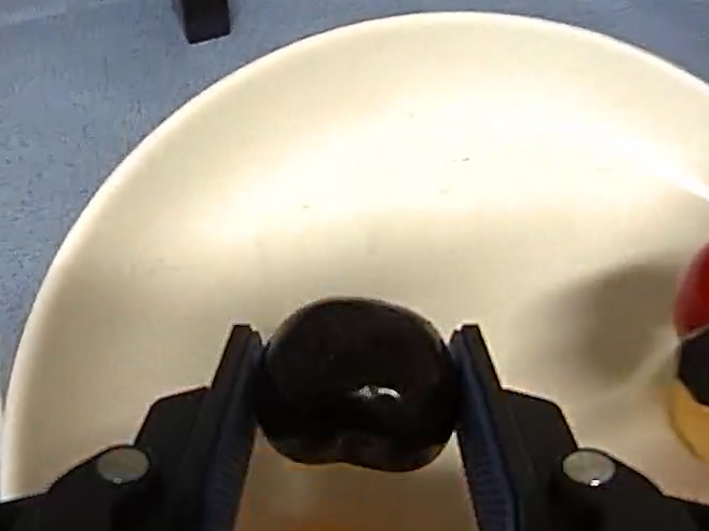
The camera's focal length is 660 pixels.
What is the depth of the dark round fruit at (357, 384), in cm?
11.3
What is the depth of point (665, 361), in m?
0.175
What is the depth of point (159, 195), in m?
0.158
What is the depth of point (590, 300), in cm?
18.4
